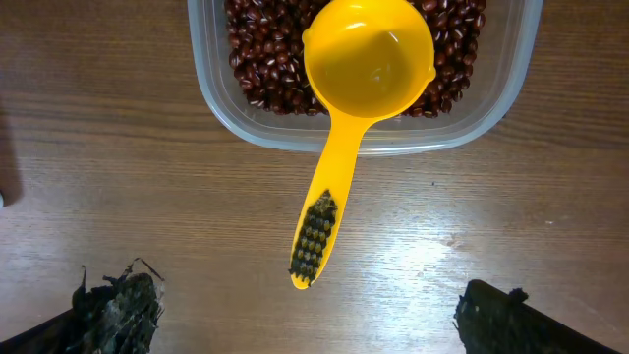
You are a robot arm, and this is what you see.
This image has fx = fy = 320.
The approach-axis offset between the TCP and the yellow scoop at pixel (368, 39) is 99 millimetres.
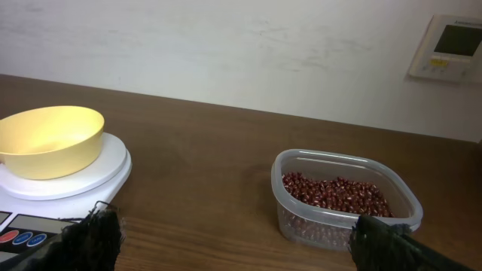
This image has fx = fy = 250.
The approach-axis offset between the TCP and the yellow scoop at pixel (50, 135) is 235 millimetres.
